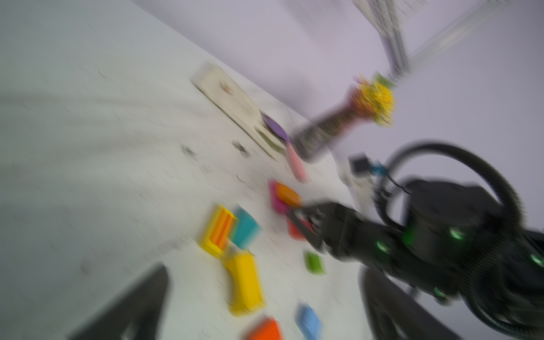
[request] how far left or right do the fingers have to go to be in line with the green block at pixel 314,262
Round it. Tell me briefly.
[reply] Just about 9 cm to the right.
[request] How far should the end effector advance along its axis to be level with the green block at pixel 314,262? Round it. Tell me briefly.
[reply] 19 cm from the fingertips.
